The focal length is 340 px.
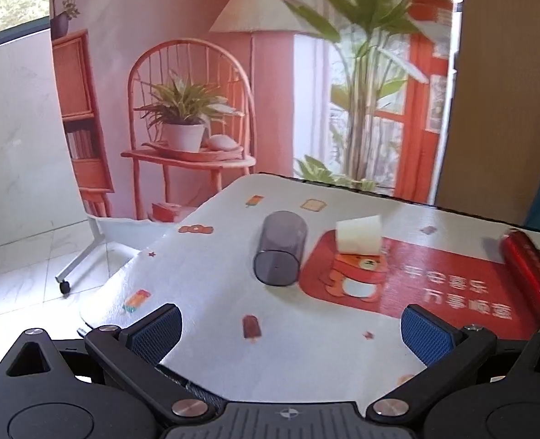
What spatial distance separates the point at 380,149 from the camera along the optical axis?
83.6cm

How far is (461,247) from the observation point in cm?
52.5

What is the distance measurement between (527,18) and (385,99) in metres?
0.41

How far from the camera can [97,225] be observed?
1.32m

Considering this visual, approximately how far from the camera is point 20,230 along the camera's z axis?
148.7cm

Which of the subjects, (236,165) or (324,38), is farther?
(236,165)

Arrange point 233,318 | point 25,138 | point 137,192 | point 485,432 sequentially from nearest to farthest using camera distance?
point 485,432 → point 233,318 → point 137,192 → point 25,138

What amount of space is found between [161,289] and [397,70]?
0.70 m

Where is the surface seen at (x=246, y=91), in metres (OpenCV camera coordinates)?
(-0.065, -0.336, 0.857)

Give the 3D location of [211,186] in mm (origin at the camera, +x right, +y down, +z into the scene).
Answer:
(-179, -101, 1034)

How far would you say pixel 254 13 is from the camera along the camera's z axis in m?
0.74

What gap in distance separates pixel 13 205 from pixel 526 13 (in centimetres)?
212.9

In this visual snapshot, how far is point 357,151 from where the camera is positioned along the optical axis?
0.86 meters

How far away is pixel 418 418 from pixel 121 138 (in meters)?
1.15

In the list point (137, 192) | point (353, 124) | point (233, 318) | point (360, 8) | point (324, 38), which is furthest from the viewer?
point (137, 192)

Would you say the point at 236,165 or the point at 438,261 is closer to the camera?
the point at 438,261

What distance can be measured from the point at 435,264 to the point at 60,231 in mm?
1721

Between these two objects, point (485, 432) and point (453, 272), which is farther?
point (453, 272)

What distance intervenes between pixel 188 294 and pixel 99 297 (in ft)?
0.44

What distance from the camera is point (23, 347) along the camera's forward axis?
0.245ft

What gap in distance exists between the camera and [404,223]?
593 millimetres

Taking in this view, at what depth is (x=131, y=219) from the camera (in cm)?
120.1

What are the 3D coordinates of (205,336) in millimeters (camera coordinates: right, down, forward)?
(-79, 139, 388)
